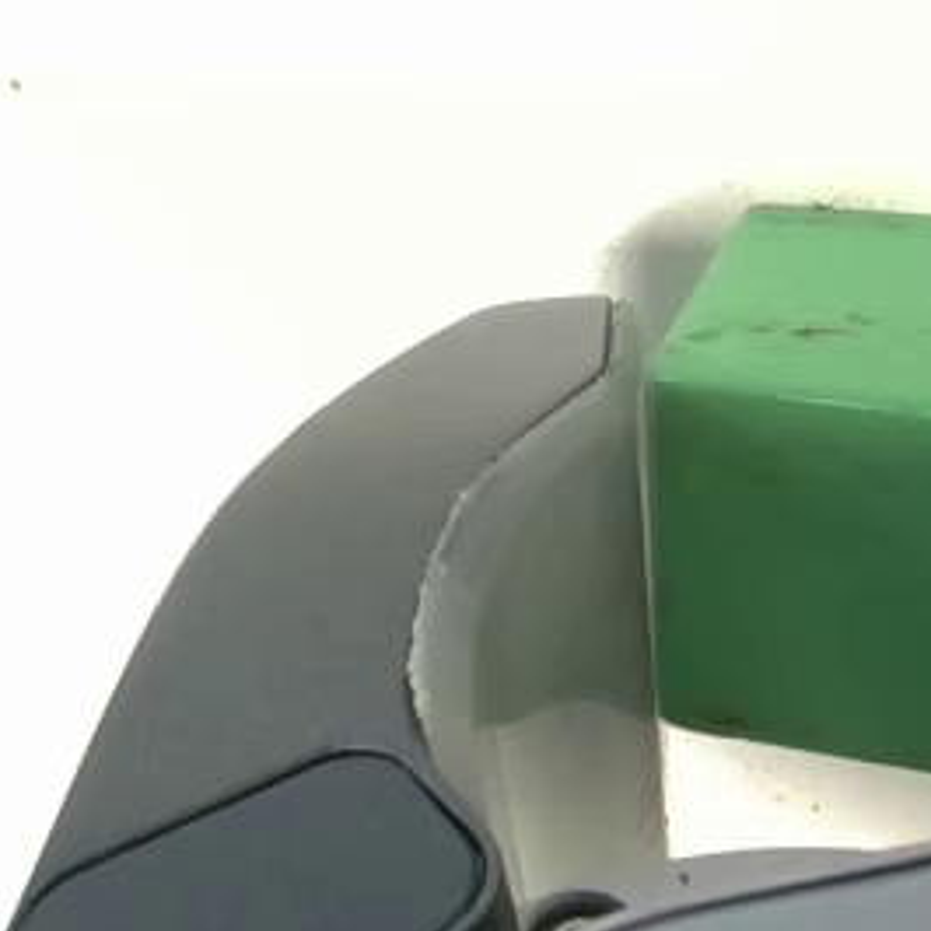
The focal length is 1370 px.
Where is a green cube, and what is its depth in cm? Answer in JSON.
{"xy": [890, 400], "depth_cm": 10.8}
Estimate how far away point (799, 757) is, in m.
0.183
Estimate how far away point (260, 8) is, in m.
0.151
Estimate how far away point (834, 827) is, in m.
0.187
